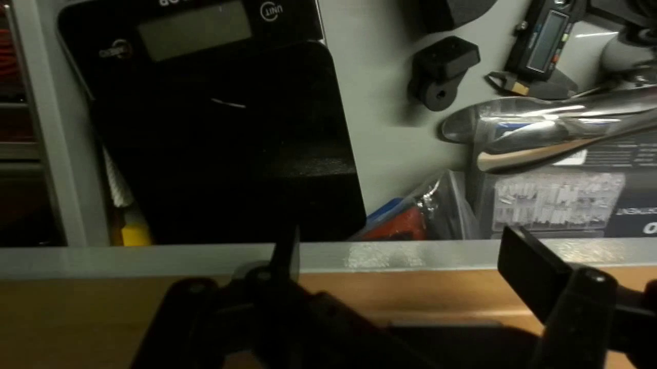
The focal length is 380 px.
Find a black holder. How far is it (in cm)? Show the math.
Pixel: (443, 62)
Edges: (419, 100), (460, 38)
Span in pixels = √((460 − 419)² + (100 − 38)²) = 74 px
Physical span ≈ 4.9 cm
Distance from the camera = focal length × physical span / span in pixels = 380 × 4.9 / 74 = 25.2 cm
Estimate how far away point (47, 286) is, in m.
0.18
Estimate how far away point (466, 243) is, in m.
0.24
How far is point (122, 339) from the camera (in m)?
0.16
